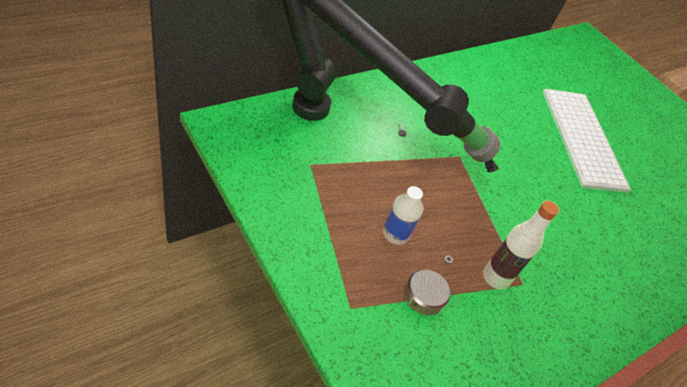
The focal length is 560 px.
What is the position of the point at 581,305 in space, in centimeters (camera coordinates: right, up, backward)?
(48.7, -22.8, -114.2)

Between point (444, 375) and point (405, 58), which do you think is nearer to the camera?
point (444, 375)

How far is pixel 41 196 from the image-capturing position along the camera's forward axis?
1843 millimetres

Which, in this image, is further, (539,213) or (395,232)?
(395,232)

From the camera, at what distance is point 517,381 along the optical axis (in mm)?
1005

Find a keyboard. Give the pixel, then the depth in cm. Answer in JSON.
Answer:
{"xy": [585, 142], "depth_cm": 146.0}

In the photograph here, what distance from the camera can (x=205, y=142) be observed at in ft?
4.000

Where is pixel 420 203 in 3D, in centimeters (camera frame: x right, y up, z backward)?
(14.9, -1.9, -107.9)

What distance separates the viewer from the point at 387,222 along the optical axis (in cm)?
112.8

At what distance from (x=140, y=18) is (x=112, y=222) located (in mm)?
1140

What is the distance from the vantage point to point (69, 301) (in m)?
1.639

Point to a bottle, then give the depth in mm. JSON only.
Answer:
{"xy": [519, 248], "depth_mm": 1024}

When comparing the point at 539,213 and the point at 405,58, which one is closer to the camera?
the point at 539,213

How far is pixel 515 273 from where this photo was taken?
108.0 centimetres

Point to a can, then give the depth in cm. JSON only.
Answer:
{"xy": [427, 292], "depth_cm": 104.3}

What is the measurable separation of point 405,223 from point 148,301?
0.968 meters

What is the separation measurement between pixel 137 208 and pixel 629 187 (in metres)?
1.496

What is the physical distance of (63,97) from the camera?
213.9 centimetres

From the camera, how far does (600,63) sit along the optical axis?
1.761 m

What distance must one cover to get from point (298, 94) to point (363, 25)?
30.0cm
